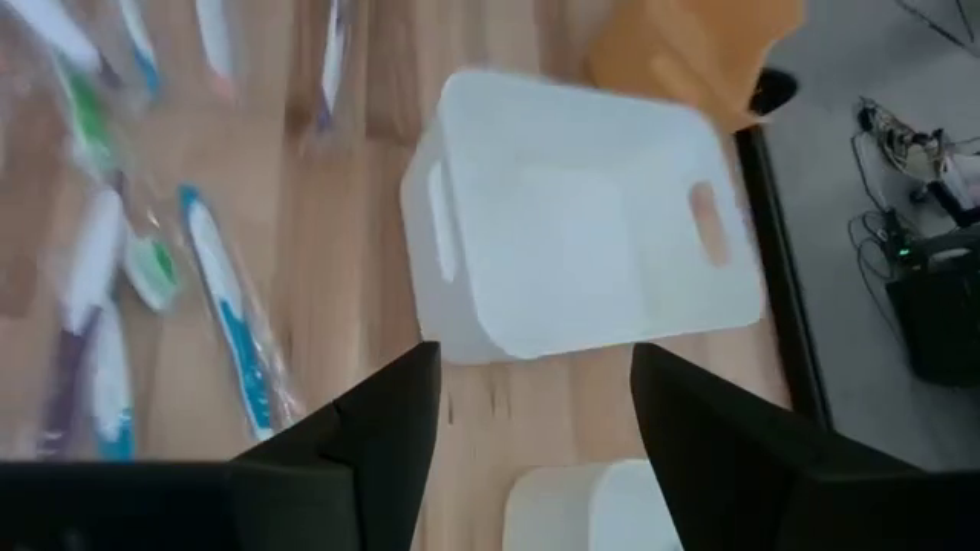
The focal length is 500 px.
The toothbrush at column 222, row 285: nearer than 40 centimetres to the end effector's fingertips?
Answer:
Yes
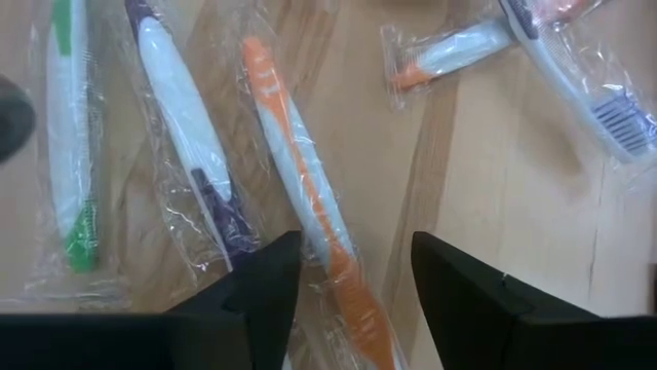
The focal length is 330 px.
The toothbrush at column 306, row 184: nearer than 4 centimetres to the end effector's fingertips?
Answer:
Yes
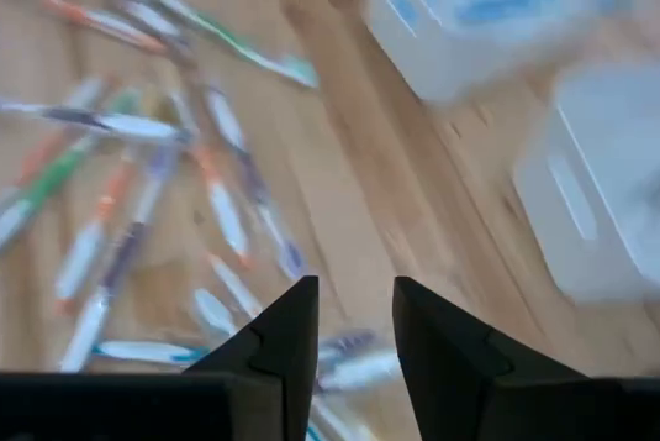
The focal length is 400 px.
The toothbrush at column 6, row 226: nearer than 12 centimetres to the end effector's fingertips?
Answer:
No
